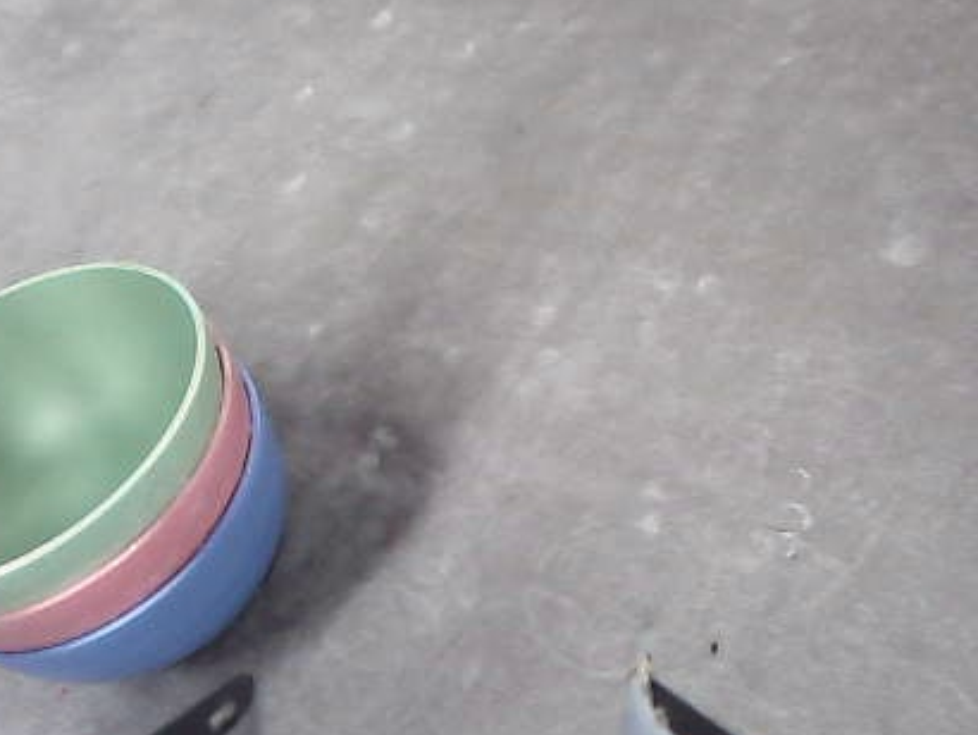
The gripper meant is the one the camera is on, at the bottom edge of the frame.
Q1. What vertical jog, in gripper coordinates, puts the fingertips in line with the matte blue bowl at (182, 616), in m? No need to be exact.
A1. Down: 0.10 meters.

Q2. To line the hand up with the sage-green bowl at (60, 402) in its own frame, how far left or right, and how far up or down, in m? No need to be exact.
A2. Left: 0.16 meters, down: 0.05 meters.

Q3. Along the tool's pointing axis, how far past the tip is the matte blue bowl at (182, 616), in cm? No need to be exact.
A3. 22 centimeters.

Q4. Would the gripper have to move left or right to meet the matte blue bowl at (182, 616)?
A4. Left.

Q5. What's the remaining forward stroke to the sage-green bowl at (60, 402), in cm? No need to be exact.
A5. 31 centimeters.

